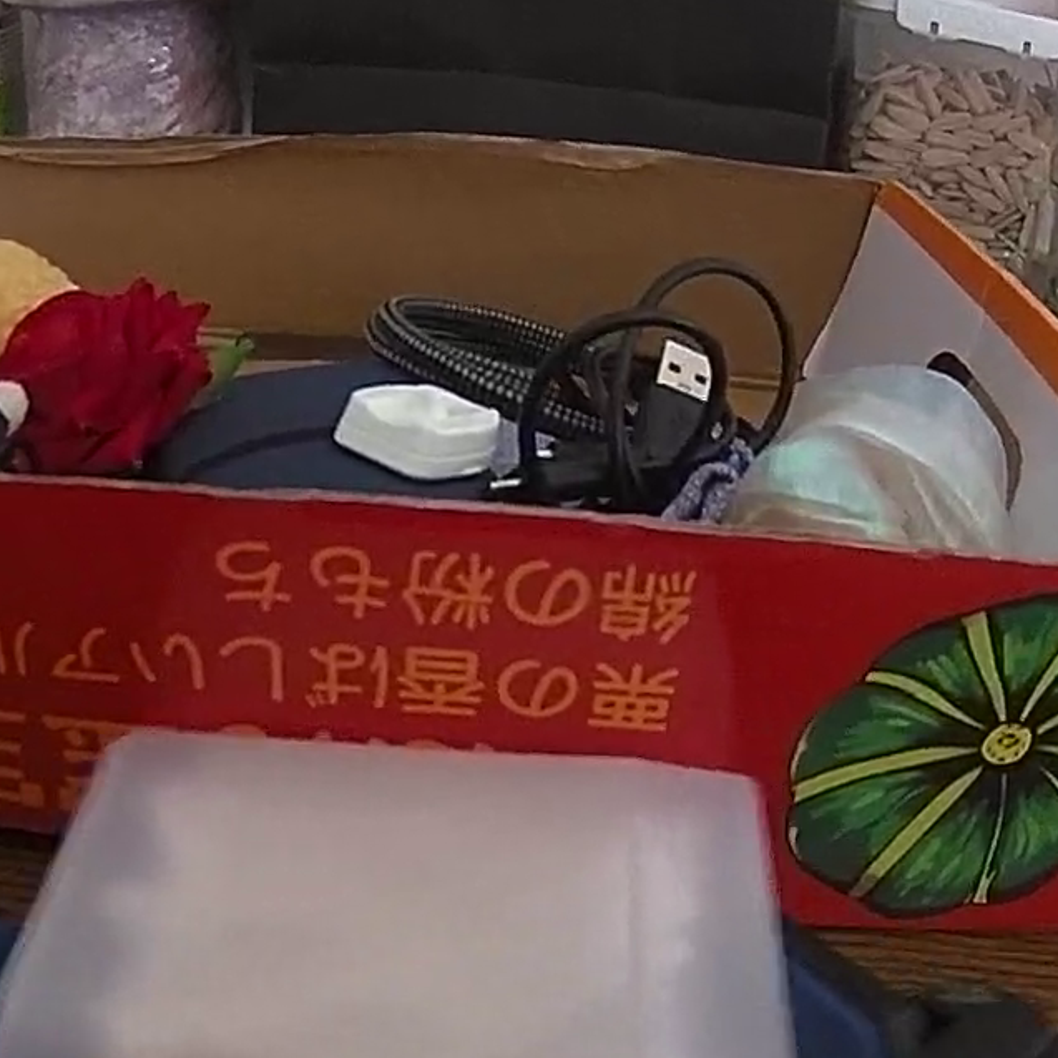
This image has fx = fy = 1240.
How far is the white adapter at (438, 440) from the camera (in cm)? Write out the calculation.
Actual span ≈ 2.9 cm
Endpoints: (348, 403), (495, 464)
Span in the image = √((495 - 348)² + (464 - 403)²) = 159 px
Distance from the camera = focal length × actual span / span in the image = 1240 × 2.9 / 159 = 22.6 cm
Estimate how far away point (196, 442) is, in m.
0.246
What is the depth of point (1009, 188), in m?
0.473
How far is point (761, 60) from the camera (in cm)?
46.4
